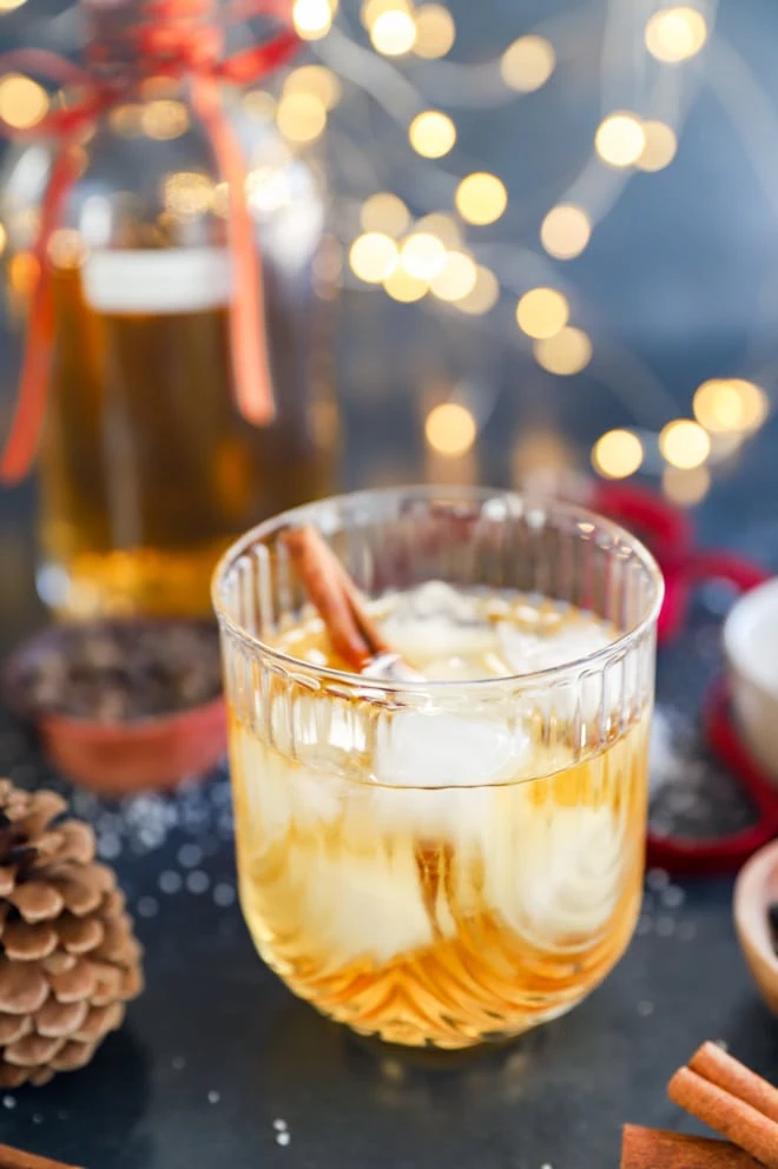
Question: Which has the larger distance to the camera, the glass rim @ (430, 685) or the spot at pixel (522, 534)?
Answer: Between the glass rim @ (430, 685) and the spot at pixel (522, 534), the greater distance from the camera belongs to the spot at pixel (522, 534).

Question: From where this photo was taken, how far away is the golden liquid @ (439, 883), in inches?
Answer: Along the camera's viewing axis, the golden liquid @ (439, 883) is 16.0 inches out.

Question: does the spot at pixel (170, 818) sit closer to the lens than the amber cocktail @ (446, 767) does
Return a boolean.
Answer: False

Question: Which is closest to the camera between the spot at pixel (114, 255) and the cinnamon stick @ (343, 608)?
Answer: Checking the spot at pixel (114, 255) against the cinnamon stick @ (343, 608), the one with less depth is the cinnamon stick @ (343, 608).

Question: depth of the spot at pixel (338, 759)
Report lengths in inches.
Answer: The camera sees the spot at pixel (338, 759) at a depth of 16.0 inches.

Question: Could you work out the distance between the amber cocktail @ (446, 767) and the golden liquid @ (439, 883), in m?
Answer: distance from the amber cocktail @ (446, 767) to the golden liquid @ (439, 883) is roughly 0.023 metres

